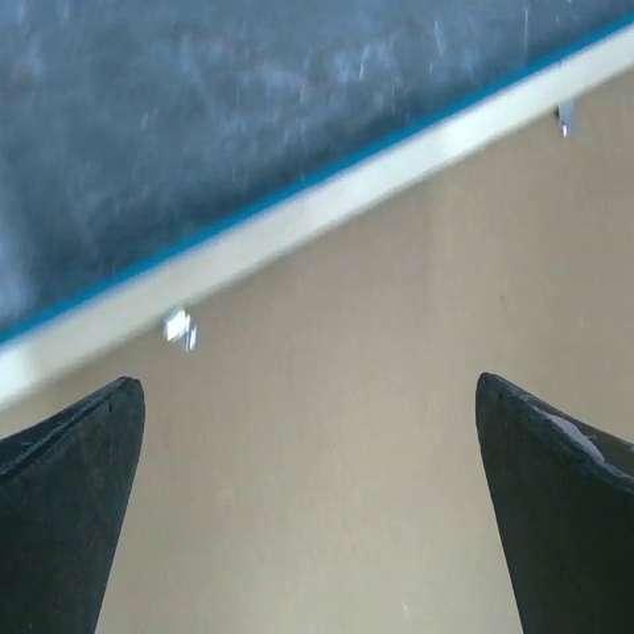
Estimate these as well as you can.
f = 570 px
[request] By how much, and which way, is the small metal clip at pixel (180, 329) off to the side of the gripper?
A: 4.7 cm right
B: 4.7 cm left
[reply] B: 4.7 cm left
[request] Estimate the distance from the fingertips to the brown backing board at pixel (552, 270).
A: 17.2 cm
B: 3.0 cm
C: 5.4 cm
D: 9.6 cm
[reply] A: 17.2 cm
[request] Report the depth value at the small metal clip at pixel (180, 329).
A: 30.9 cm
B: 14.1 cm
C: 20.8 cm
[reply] C: 20.8 cm
